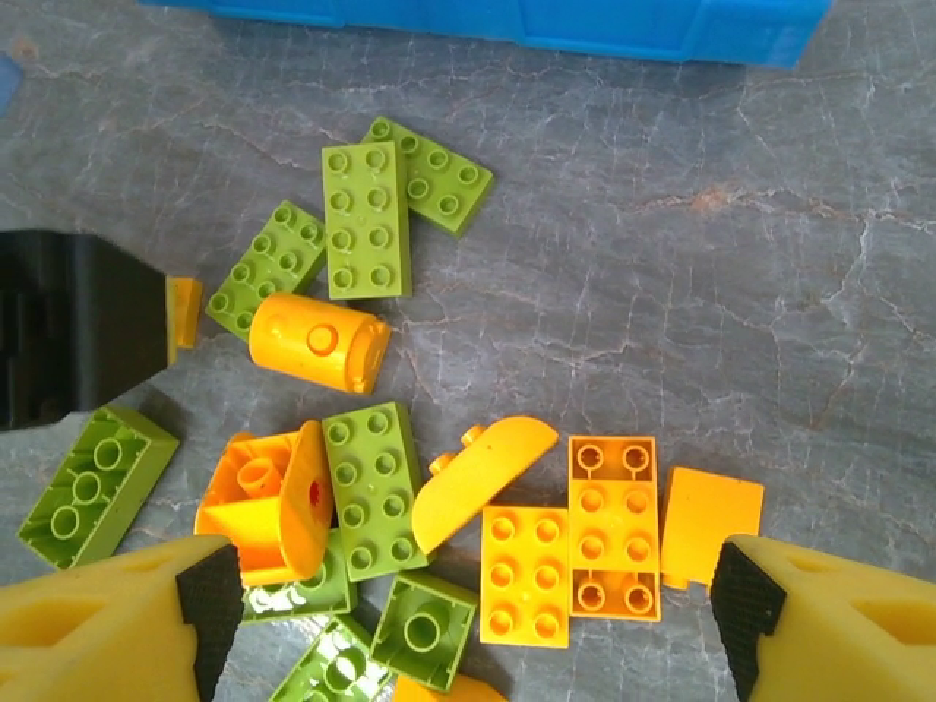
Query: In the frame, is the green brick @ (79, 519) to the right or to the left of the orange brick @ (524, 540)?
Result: Left
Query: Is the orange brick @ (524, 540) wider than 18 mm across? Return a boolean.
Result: True
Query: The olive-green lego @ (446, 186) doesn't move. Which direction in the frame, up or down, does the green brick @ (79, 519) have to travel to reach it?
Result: Up
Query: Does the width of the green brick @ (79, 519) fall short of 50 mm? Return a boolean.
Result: True
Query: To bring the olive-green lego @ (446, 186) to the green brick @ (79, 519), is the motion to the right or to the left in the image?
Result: Left
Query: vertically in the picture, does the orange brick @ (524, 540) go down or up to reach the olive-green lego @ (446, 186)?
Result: Up
